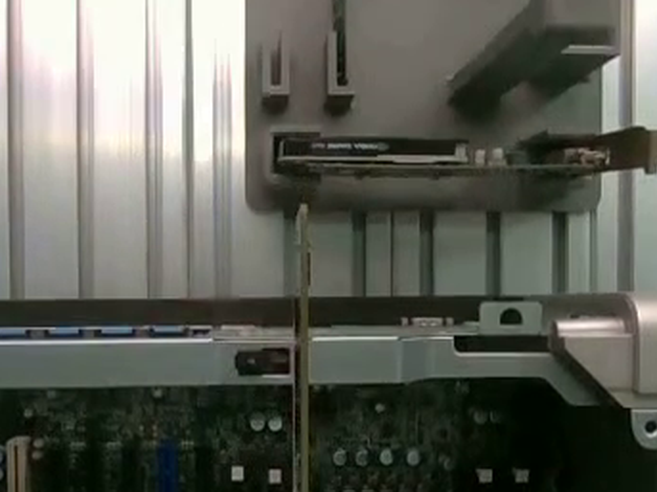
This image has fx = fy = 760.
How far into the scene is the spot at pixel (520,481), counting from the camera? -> 41.3 cm
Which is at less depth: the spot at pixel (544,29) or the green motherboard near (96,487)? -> The spot at pixel (544,29)
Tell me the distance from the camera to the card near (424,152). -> 37.0 cm
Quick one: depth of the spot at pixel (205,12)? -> 44.7 cm
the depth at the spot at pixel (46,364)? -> 25.9 cm
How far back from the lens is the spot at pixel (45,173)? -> 42.9 cm
